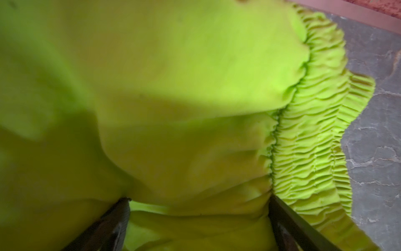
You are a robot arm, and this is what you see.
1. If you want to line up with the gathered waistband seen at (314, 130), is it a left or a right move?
right
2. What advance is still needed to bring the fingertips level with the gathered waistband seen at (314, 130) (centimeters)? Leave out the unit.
1.0
